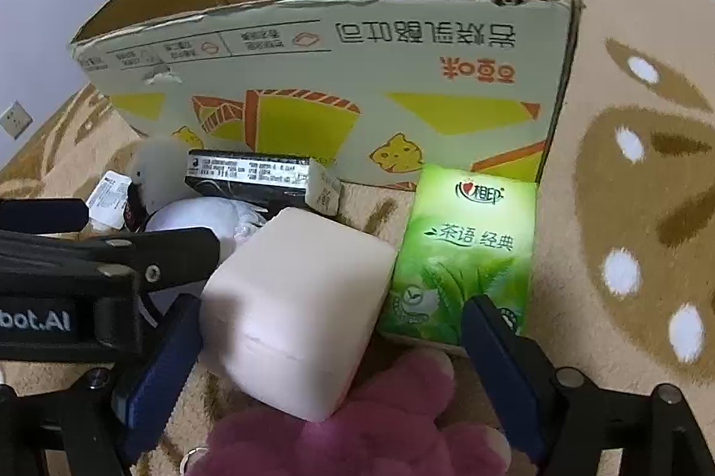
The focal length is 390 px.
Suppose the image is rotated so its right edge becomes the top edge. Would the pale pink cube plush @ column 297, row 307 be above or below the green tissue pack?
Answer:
below
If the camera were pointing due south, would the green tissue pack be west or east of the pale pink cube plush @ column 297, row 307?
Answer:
west
